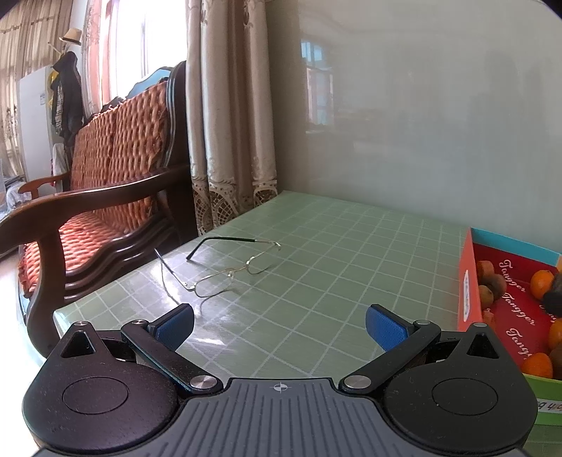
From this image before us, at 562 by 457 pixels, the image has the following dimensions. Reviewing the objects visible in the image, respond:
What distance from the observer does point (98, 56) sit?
1130mm

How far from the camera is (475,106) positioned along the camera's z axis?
34.8 centimetres

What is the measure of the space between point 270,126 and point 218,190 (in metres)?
0.199

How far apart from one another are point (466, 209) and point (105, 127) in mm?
1396

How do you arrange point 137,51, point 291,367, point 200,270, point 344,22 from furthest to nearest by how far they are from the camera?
1. point 137,51
2. point 344,22
3. point 200,270
4. point 291,367

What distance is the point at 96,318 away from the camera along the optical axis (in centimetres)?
24.0

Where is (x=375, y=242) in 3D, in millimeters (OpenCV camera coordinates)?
(146, -2, 386)

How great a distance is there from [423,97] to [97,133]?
4.588ft

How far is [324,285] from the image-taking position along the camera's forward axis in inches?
11.67

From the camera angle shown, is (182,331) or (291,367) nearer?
(182,331)

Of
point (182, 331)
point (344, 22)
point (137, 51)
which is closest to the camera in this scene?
point (182, 331)

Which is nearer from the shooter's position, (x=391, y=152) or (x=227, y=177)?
(x=391, y=152)

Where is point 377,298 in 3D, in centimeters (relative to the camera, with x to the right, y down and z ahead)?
(10.6, 6.0, 27.0)

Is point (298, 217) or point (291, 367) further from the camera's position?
point (298, 217)

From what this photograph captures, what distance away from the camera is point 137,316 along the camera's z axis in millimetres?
249

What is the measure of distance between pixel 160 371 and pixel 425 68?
58.8 centimetres

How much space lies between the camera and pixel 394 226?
434 mm

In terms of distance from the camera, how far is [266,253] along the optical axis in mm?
365

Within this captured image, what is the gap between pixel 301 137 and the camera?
60.4 cm

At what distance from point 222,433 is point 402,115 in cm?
56.8

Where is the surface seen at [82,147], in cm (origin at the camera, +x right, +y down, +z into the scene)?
(-128.4, -62.0, 126.3)

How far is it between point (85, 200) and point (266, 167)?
43.6 cm

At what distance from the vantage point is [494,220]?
40.4 cm
